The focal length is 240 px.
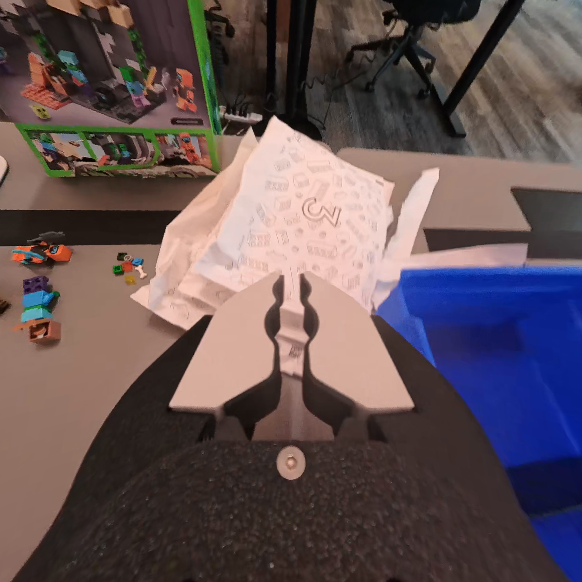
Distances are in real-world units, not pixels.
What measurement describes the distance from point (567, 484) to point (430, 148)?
5.962 feet

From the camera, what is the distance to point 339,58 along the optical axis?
6.082 feet

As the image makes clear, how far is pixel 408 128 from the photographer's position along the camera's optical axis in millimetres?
1573

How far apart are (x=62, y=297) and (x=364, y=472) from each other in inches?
11.78

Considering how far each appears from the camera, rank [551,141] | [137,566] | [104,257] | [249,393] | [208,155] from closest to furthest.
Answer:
[137,566] → [249,393] → [104,257] → [208,155] → [551,141]

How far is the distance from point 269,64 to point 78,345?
1806 millimetres

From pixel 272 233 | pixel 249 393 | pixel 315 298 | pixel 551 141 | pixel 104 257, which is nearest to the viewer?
pixel 249 393

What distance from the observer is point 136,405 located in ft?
0.209

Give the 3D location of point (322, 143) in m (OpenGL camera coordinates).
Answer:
(0.047, 0.222, -0.369)

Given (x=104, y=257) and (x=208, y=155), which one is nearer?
(x=104, y=257)

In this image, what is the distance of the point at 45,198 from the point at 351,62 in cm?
235.5

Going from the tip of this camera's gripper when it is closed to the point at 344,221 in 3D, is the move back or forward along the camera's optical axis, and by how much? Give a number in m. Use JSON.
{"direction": "forward", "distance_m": 0.109}

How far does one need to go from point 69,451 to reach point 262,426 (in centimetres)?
14.6

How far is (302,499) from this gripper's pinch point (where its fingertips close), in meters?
0.110

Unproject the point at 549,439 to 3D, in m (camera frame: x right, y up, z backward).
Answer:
(0.236, -0.136, -0.223)

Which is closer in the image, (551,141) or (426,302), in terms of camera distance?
(426,302)

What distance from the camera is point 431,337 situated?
0.253m

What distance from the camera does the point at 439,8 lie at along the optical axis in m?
1.188

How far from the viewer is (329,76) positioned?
173.5 cm

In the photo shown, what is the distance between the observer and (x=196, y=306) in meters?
0.227

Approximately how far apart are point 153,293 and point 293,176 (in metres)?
0.178

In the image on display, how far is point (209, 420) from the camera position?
0.201 ft

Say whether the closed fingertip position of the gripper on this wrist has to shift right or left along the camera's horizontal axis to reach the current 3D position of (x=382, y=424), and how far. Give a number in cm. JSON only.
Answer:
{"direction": "right", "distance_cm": 2.2}

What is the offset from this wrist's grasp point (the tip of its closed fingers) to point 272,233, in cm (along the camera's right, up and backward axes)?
(-1.8, 4.7, -9.0)

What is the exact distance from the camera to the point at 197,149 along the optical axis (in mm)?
279

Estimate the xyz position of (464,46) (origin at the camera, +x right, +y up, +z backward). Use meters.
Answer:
(1.535, 2.166, -2.160)
